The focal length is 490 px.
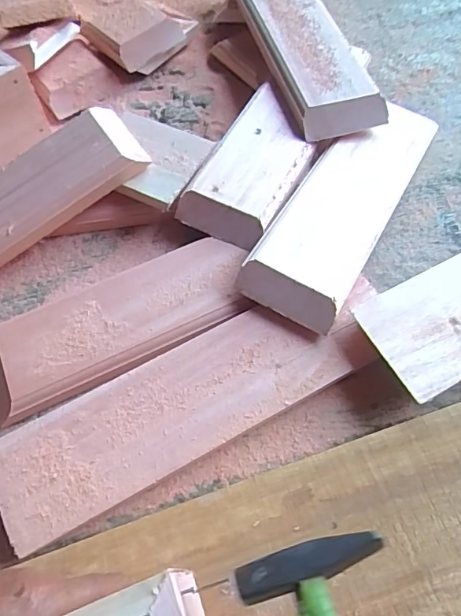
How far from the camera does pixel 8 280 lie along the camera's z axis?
593 millimetres

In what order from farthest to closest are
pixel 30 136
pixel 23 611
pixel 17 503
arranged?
pixel 30 136
pixel 17 503
pixel 23 611

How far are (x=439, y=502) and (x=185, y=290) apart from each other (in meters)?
0.321

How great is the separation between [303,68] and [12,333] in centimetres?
48.0

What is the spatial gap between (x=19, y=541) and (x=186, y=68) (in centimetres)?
68.2

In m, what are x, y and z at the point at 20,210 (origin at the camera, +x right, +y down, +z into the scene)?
(-0.240, -0.111, 0.556)

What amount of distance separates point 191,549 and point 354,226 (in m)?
0.369

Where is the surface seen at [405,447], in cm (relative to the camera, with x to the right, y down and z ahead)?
(16.2, 12.8, 44.8)

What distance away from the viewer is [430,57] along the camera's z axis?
2.458 feet

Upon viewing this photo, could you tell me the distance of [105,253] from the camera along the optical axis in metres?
0.605

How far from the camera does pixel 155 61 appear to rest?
746 mm

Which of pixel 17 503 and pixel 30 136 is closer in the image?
pixel 17 503

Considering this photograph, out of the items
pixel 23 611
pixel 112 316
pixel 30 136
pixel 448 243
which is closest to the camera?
pixel 23 611

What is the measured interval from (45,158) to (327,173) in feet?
1.108

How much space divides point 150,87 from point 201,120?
4.31 inches

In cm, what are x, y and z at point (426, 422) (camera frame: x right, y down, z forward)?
(18.5, 10.8, 45.7)

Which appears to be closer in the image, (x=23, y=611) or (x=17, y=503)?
(x=23, y=611)

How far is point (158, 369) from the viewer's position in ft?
1.620

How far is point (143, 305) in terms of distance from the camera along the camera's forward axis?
0.532m

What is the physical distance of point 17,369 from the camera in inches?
19.73

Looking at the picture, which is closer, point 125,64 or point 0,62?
point 0,62

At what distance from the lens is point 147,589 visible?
308 millimetres

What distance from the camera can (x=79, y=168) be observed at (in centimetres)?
56.2
